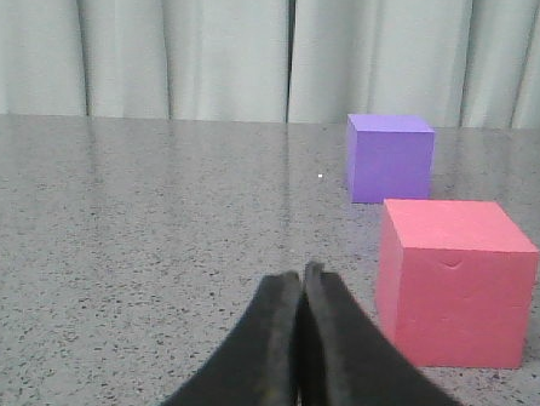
Please determine whether the spot at pixel 432,258 is closer to the camera than the spot at pixel 91,19.
(A) No
(B) Yes
Answer: B
Give the depth of the spot at pixel 465,53 relative to the camera.
(A) 12.5 inches
(B) 27.0 inches
Answer: B
How far off is the spot at pixel 372,261 from whoever took this picture?
(A) 23.8 inches
(B) 14.8 inches
Answer: B
what depth is the spot at pixel 346,296 at
(A) 1.1 inches
(B) 8.3 inches
(C) 2.2 inches
(D) 4.3 inches
Answer: D
What's the range from the camera to the spot at pixel 365,229?
(A) 5.0 inches
(B) 9.1 inches
(C) 30.5 inches
(D) 16.7 inches
Answer: D
Depth of the spot at pixel 472,204 from the viewer?
(A) 43.7 inches
(B) 12.0 inches
(C) 22.9 inches
Answer: B
If you measured straight from the spot at pixel 472,204 to the spot at pixel 465,53 with a ruler, what would you get?
(A) 17.2 inches
(B) 24.4 inches
Answer: A
Distance from the spot at pixel 91,19 to the spot at pixel 432,258?
(A) 22.4 inches
(B) 2.3 inches
(C) 4.9 inches
(D) 10.4 inches
Answer: A
